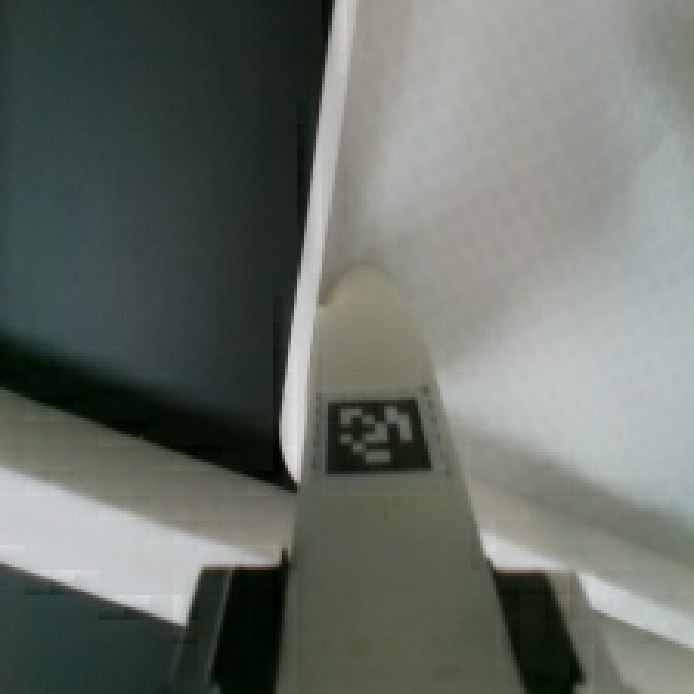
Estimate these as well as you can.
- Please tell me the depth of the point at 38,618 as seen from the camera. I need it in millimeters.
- 202 mm
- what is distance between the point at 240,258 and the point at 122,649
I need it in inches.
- 4.3 in
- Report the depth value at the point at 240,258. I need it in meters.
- 0.178 m
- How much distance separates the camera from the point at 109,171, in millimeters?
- 173 mm
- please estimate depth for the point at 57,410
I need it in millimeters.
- 188 mm
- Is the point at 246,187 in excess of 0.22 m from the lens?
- no
